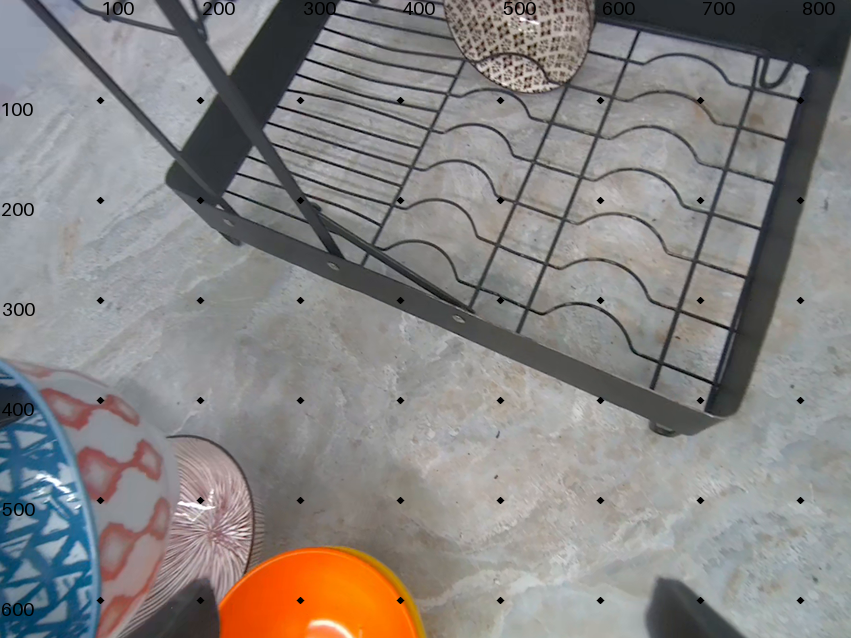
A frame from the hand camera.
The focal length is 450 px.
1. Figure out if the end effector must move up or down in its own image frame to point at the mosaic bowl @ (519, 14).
Up.
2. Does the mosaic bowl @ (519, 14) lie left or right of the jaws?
Right.
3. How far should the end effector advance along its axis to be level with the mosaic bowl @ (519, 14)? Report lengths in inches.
Approximately 15.1 inches.
